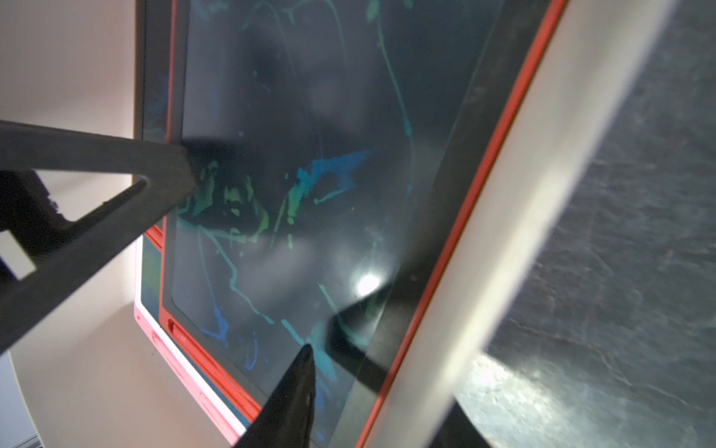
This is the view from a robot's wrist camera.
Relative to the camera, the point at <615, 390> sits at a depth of 8 centimeters.
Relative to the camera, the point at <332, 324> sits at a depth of 10 centimeters.
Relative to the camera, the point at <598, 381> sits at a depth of 8 centimeters.
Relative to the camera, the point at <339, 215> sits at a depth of 9 centimeters.
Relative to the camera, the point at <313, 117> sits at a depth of 9 centimeters.
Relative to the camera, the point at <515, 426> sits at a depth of 10 centimeters.
